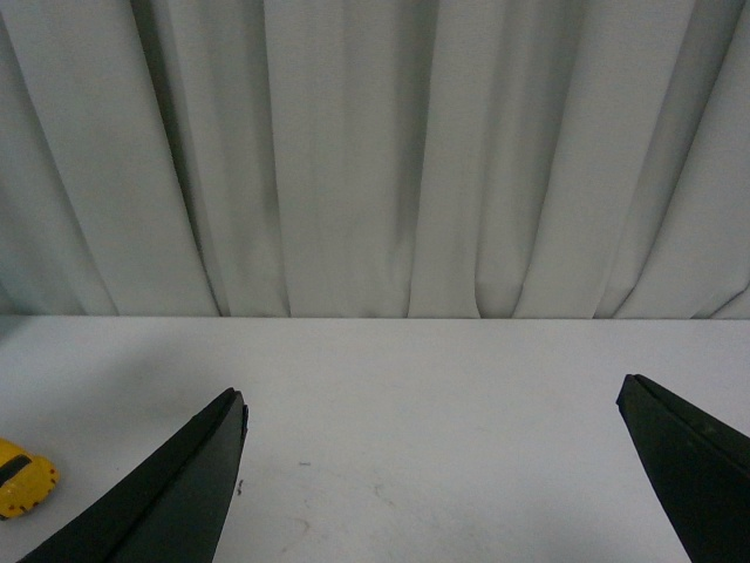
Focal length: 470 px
Prompt: Say whether the small glossy yellow beetle toy seen at <29, 477> is less than 80 cm from the pincer tips. Answer in JSON.
Response: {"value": true}

